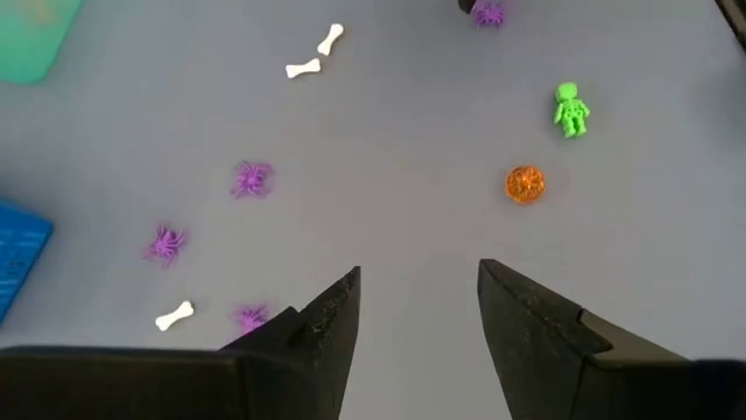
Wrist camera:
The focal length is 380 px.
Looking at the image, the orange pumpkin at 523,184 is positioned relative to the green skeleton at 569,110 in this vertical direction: down.
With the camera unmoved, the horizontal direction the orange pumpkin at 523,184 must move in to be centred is left.
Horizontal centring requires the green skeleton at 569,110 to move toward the left.
